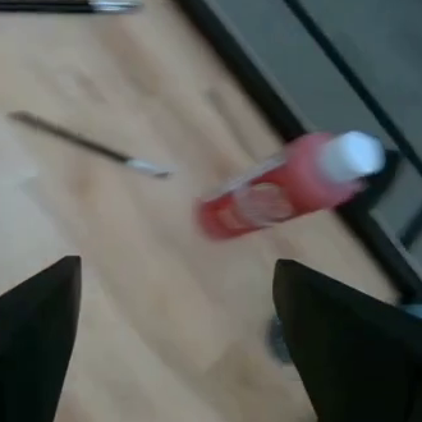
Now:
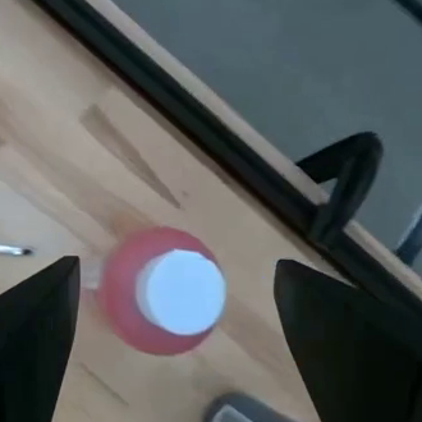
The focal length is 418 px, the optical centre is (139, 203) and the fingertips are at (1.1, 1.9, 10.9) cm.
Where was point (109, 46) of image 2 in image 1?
[231, 49]
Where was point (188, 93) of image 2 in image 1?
[276, 94]
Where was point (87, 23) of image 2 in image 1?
[218, 32]
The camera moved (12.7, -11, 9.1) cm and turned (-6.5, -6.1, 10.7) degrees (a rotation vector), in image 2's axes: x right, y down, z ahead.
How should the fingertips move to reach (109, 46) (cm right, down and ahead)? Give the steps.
Same point in image 1: (231, 49)
Lens distortion: small
With the camera's turn undone = (231, 49) rotated by (6.5, 6.1, -10.7) degrees = (247, -33)
Disparity in x = 247 - 109 = 138 px
Pixels from centre = 247 - 139 = 108 px
Depth = (focal length * move right - pixels from centre * move ahead) / disparity = (418 * 12.7 - 108 * 9.1) / 138 = (5308.6 - 982.8) / 138 = 4325.8 / 138 = 31.3 cm
Right of the camera = (x - centre x) * depth / focal length = (109 - 139) * 31.3 / 418 = -2.2 cm
Down from the camera = (y - centre y) * depth / focal length = (46 - 203) * 31.3 / 418 = -11.8 cm
From the fingertips = (right, down, depth) - fingertips = (-2.2, -11.8, 31.3) - (1.1, 1.9, 10.9) = (-3.3, -13.7, 20.4) cm
Between the fingers? no
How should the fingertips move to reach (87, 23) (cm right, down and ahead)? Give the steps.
Same point in image 1: (218, 32)
Lens distortion: small
With the camera's turn undone = (218, 32) rotated by (6.5, 6.1, -10.7) degrees = (230, -48)
Disparity in x = 230 - 87 = 143 px
Pixels from centre = 230 - 139 = 91 px
Depth = (focal length * move right - pixels from centre * move ahead) / disparity = (418 * 12.7 - 91 * 9.1) / 143 = (5308.6 - 828.1) / 143 = 4480.5 / 143 = 31.3 cm
Right of the camera = (x - centre x) * depth / focal length = (87 - 139) * 31.3 / 418 = -3.9 cm
Down from the camera = (y - centre y) * depth / focal length = (23 - 203) * 31.3 / 418 = -13.5 cm
From the fingertips = (right, down, depth) - fingertips = (-3.9, -13.5, 31.3) - (1.1, 1.9, 10.9) = (-5.0, -15.4, 20.4) cm
Between the fingers? no
